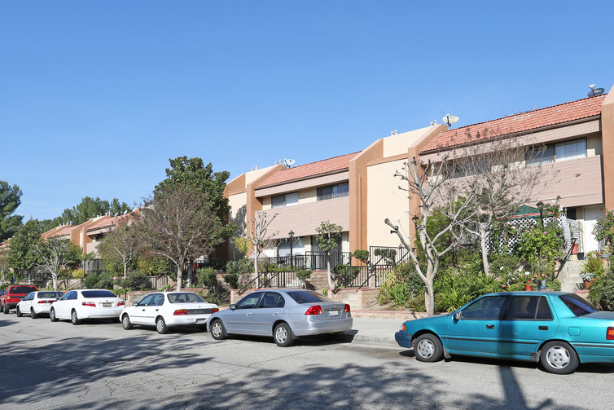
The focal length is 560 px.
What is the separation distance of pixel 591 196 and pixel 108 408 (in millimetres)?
19548

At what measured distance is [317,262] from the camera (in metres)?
32.2

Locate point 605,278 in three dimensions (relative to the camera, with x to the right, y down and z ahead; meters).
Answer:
(8.75, 2.15, 15.71)

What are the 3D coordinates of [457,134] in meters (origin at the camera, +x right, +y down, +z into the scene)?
(7.18, -3.38, 26.13)

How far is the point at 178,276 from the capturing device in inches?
1192

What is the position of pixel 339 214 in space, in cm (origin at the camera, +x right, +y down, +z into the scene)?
(190, 55, 3146)

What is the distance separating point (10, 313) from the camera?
113ft

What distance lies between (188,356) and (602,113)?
1771 centimetres

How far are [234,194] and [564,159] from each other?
899 inches

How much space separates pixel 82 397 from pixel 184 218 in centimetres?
2205

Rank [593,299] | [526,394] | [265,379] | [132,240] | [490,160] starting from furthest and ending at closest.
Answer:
[132,240]
[490,160]
[593,299]
[265,379]
[526,394]

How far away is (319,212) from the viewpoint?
32.8 meters

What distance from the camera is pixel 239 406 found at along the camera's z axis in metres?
7.80

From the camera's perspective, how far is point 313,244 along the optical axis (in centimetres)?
3420

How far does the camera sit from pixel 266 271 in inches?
1170

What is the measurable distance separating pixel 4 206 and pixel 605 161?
79101 millimetres

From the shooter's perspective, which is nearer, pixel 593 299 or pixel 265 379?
pixel 265 379

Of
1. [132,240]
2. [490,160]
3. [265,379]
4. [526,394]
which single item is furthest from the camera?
[132,240]

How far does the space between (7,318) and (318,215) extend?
16.9 m

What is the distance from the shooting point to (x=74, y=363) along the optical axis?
12413 mm

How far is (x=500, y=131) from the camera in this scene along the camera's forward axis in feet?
74.6

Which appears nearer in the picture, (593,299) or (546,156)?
(593,299)

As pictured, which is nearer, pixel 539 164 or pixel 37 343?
pixel 37 343
